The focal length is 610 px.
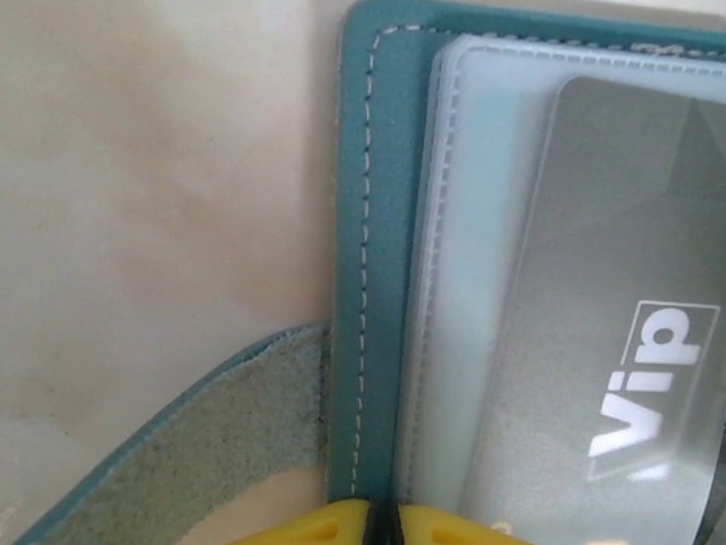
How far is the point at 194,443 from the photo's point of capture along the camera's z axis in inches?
3.00

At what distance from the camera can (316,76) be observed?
7.7 centimetres

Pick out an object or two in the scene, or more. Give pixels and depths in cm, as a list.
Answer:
- holder (373,135): 7.4 cm

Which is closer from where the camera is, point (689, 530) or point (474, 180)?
point (474, 180)

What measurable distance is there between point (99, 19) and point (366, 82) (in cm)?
3.1

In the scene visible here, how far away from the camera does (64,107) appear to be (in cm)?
7.1

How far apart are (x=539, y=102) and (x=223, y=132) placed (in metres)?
0.039

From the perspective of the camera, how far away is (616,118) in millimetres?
77

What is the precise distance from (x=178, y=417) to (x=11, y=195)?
0.106 feet

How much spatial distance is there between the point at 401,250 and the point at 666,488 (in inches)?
2.42

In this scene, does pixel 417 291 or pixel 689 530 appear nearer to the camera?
pixel 417 291

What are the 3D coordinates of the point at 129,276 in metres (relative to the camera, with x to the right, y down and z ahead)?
(-0.029, 0.001, 0.078)

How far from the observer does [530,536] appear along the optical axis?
92mm

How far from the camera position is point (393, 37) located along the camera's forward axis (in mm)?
72

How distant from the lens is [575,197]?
0.079m

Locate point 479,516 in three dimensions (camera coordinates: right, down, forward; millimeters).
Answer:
(18, 37, 89)

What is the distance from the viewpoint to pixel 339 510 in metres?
0.083
